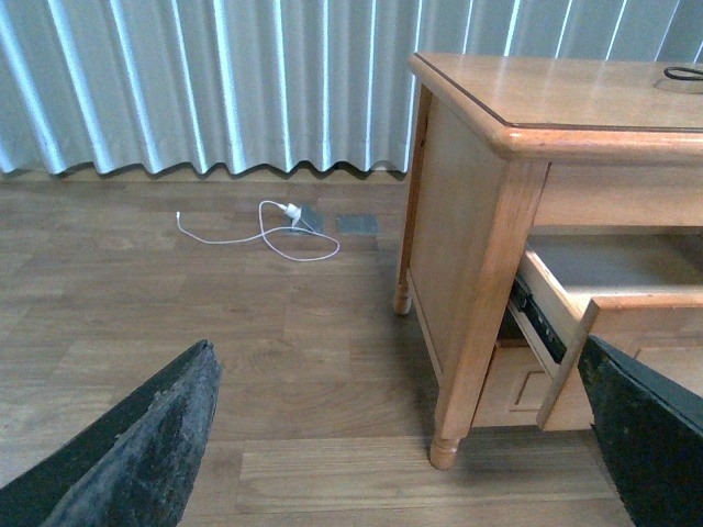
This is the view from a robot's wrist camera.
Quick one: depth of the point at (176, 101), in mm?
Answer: 1421 millimeters
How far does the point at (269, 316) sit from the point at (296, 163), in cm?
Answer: 81.4 centimeters
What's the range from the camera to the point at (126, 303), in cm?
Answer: 96.9 centimeters
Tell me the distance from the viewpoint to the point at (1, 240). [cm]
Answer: 117.0 centimeters
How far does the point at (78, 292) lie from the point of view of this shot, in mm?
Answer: 993 millimeters
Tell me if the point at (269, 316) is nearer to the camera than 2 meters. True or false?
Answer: True
